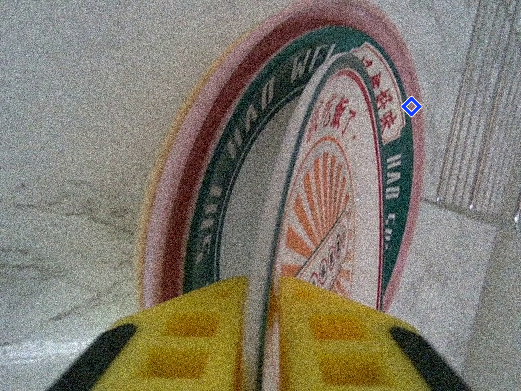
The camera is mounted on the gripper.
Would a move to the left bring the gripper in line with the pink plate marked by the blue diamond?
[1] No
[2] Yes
[1] No
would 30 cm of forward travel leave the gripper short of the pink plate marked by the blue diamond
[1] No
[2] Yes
[1] No
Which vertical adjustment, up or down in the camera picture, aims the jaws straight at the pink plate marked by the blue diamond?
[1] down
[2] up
[2] up
